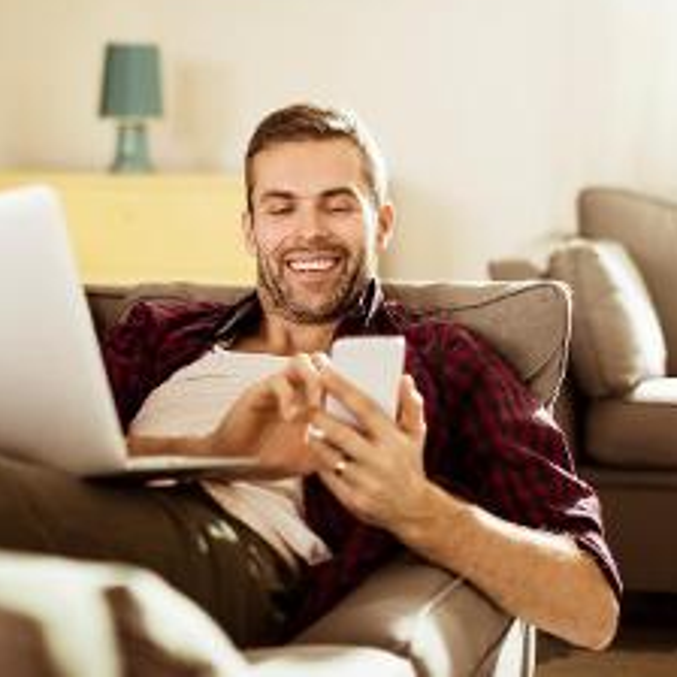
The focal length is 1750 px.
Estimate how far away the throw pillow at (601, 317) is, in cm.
345.9
